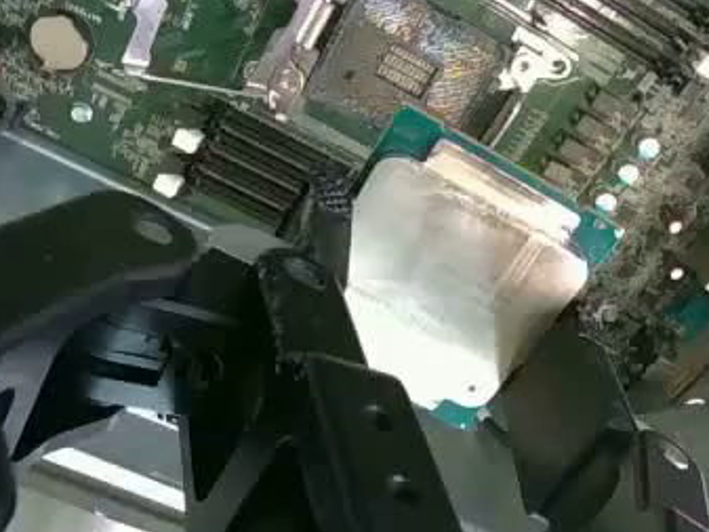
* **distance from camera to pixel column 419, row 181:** 5.6 inches.
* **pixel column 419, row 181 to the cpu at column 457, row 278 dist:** 0.7 inches.
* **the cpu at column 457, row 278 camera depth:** 5.8 inches.
